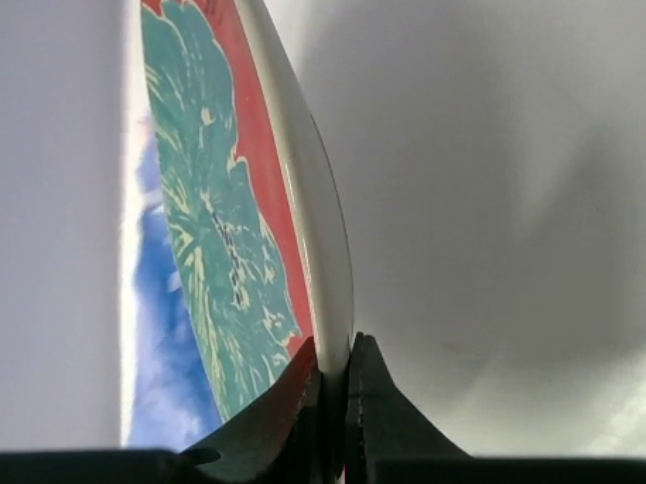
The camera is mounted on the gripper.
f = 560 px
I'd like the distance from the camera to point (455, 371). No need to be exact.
0.23 metres
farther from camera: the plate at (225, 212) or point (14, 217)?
point (14, 217)
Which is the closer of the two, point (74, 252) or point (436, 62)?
point (436, 62)
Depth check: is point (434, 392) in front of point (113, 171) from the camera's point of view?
yes
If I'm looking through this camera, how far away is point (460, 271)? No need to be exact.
0.22 metres
